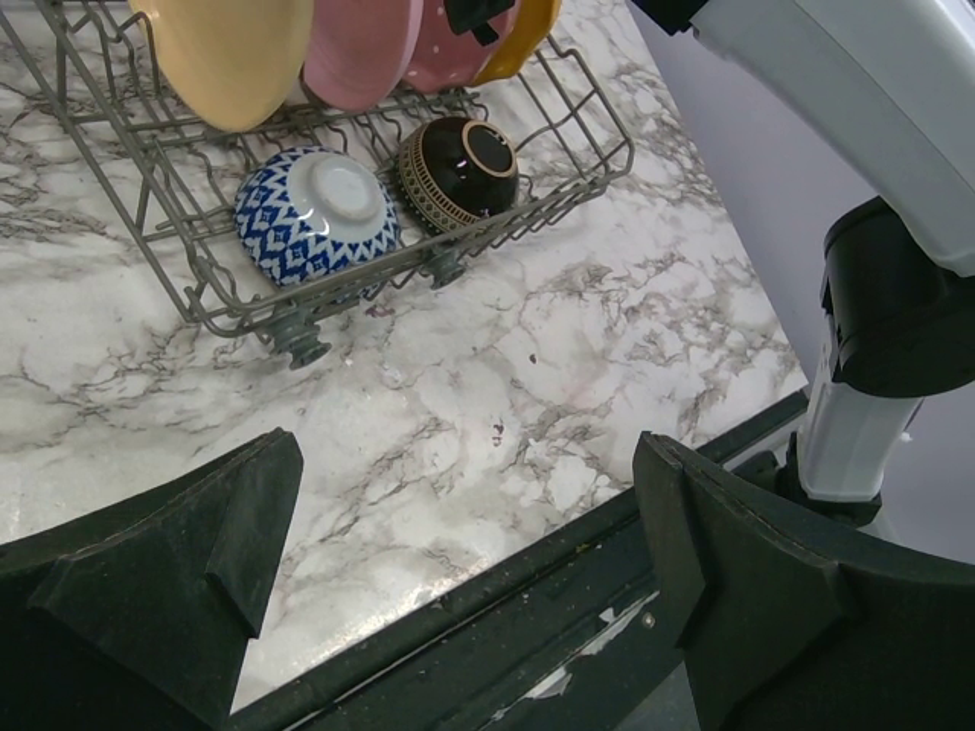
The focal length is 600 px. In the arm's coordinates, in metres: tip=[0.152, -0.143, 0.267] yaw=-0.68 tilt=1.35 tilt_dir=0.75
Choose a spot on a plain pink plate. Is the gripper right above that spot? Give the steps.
Plain pink plate: pixel (363, 41)
Spot straight below the gripper: (239, 560)
Gap right in the image ≈ 0.006 m
Gap up in the image ≈ 0.353 m
Image right, in the arm's axes = (cos(yaw), sin(yaw)) = (cos(-0.68), sin(-0.68)) = (0.778, -0.629)
Image up, in the arm's axes = (-sin(yaw), cos(yaw)) = (0.629, 0.778)
Move = gap right * image right + gap up * image up = 0.006 * (0.778, -0.629) + 0.353 * (0.629, 0.778) = (0.227, 0.271) m
New position = tip + move = (0.152, -0.143) + (0.227, 0.271) = (0.379, 0.128) m
Distance to move = sqrt(0.227^2 + 0.271^2) = 0.354 m
Lined up (within 0.02 m)? 0.354 >= 0.02, so no
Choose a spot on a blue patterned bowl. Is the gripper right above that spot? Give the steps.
Blue patterned bowl: pixel (313, 213)
Spot straight below the gripper: (239, 560)
Gap right in the image ≈ -0.004 m
Gap up in the image ≈ 0.207 m
Image right, in the arm's axes = (cos(yaw), sin(yaw)) = (cos(-0.68), sin(-0.68)) = (0.778, -0.629)
Image up, in the arm's axes = (-sin(yaw), cos(yaw)) = (0.629, 0.778)
Move = gap right * image right + gap up * image up = -0.004 * (0.778, -0.629) + 0.207 * (0.629, 0.778) = (0.127, 0.164) m
New position = tip + move = (0.152, -0.143) + (0.127, 0.164) = (0.279, 0.021) m
Distance to move = sqrt(0.127^2 + 0.164^2) = 0.207 m
Lined up (within 0.02 m)? 0.207 >= 0.02, so no
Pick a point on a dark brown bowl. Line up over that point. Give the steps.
Dark brown bowl: pixel (459, 163)
Spot straight below the gripper: (239, 560)
Gap right in the image ≈ 0.099 m
Gap up in the image ≈ 0.300 m
Image right, in the arm's axes = (cos(yaw), sin(yaw)) = (cos(-0.68), sin(-0.68)) = (0.778, -0.629)
Image up, in the arm's axes = (-sin(yaw), cos(yaw)) = (0.629, 0.778)
Move = gap right * image right + gap up * image up = 0.099 * (0.778, -0.629) + 0.300 * (0.629, 0.778) = (0.266, 0.171) m
New position = tip + move = (0.152, -0.143) + (0.266, 0.171) = (0.418, 0.028) m
Distance to move = sqrt(0.266^2 + 0.171^2) = 0.316 m
Lined up already (within 0.02 m)? 0.316 >= 0.02, so no
